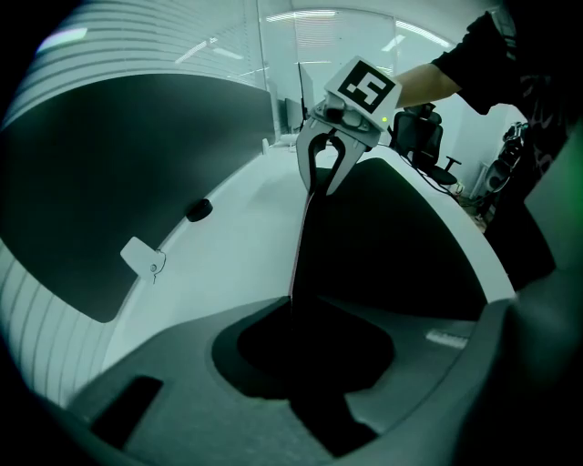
Operator: How far is the surface at (232, 185) away from the surface at (194, 283)?
Robot: Close to 24.9 centimetres.
Operator: What's the depth to the surface at (254, 154)?
Robot: I'd say 43.3 centimetres.
Operator: Does the surface at (363, 118) lie beyond 30 centimetres of the camera? (Y/N)
Robot: N
Operator: Using depth, how far is the surface at (363, 118) from the surface at (287, 197)?
Robot: Roughly 17.3 centimetres in a straight line.
Operator: Tell me if the surface at (232, 185) is beyond 20 centimetres from the camera. (Y/N)
Robot: Y
